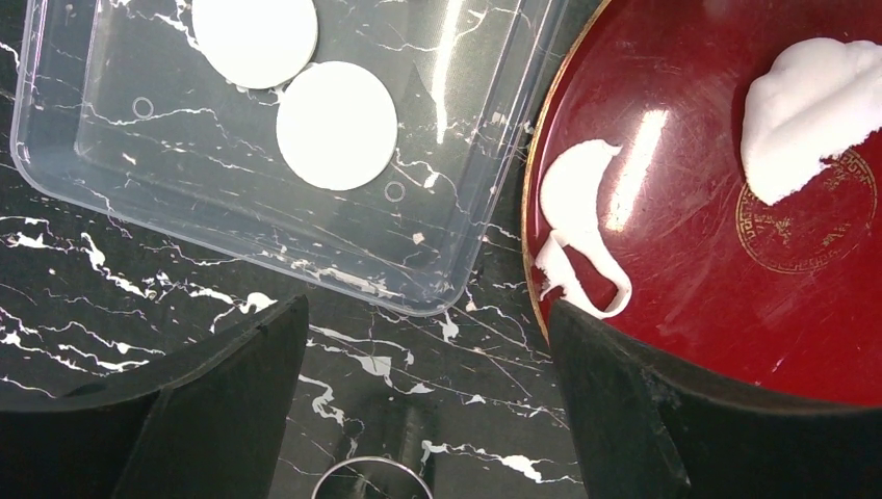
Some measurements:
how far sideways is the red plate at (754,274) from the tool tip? Should be 17.6 cm to the right.
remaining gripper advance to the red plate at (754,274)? The red plate at (754,274) is 6.3 cm ahead.
